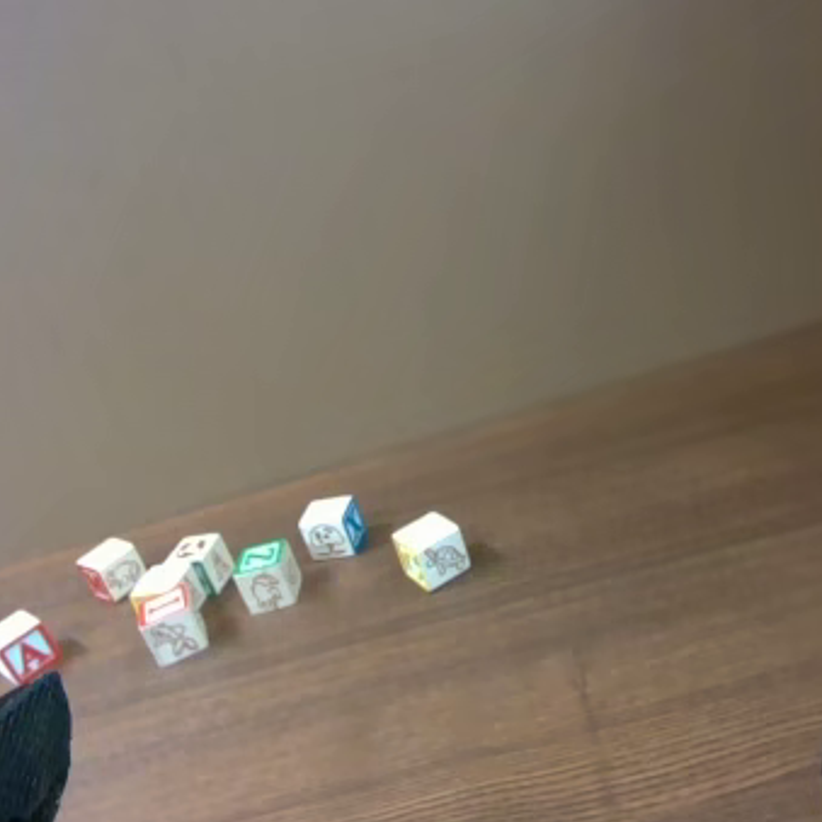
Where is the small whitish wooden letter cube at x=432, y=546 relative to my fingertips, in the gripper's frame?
1.1 cm to the left / 17.4 cm down / 31.0 cm forward
